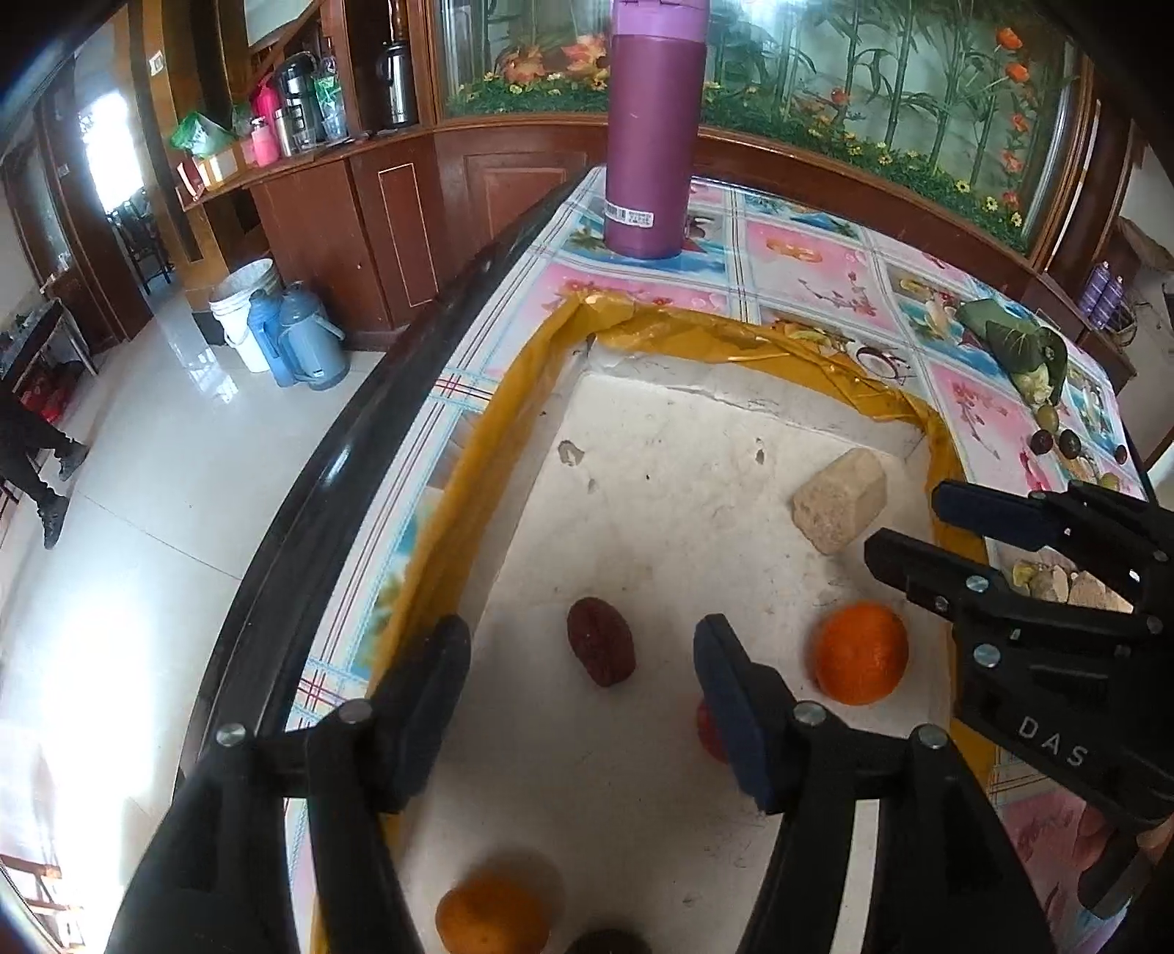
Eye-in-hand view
Operator: I'd like to know the width of the dark red date. I need it in millimetres. A rough figure will do. Digits only.
Robot: 19
Operator: What is the true 3D distance from the tall purple bottle located at (651, 125) to the dark red date located at (599, 640)? I need it in millimetres. A rough figure will do. Digits only.
Robot: 300
Operator: Which has more distance from the camera: the pale beige block or the tall purple bottle?
Robot: tall purple bottle
Operator: How far does the dark red date extend at its longest? I need it in millimetres. A rough figure will do. Digits only.
Robot: 30
Operator: At what distance from the camera does the dark red date appear? I need it in millimetres. A rough figure will do. Digits only.
Robot: 135
